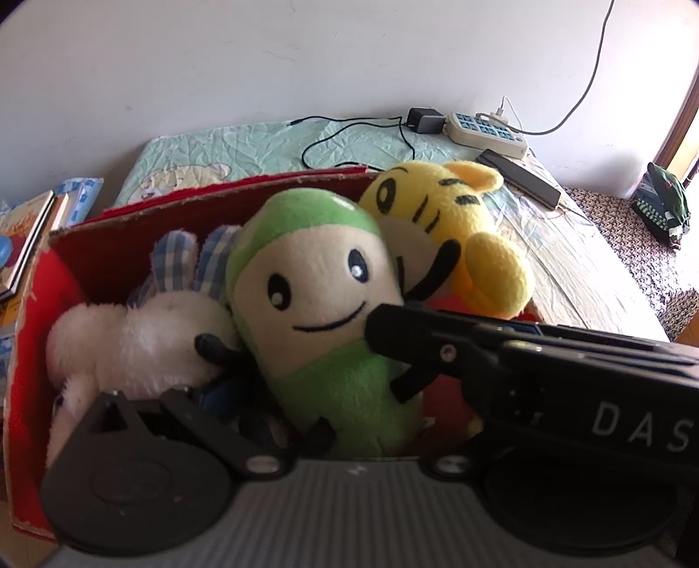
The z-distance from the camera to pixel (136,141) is 0.453 m.
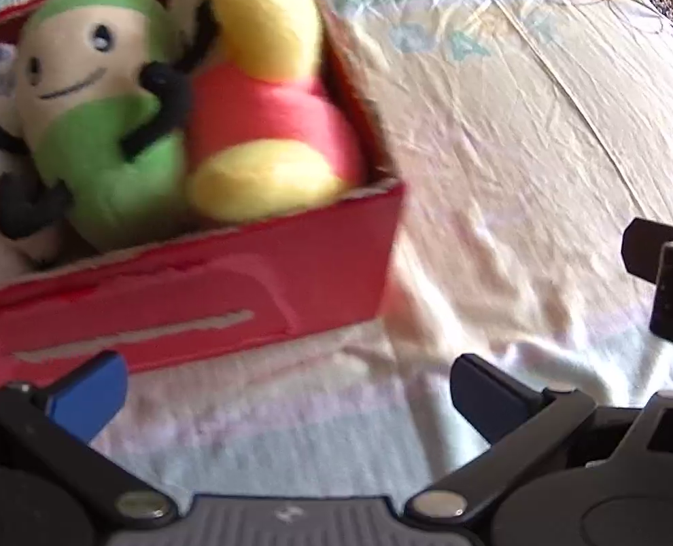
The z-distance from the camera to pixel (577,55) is 0.393 m.
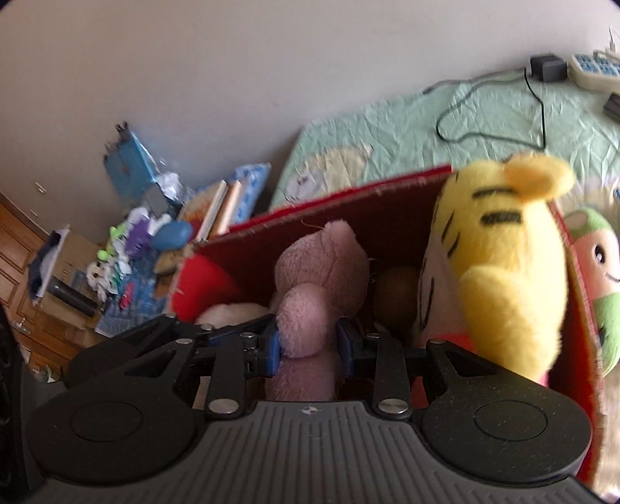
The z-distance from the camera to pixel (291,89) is 0.530 m.
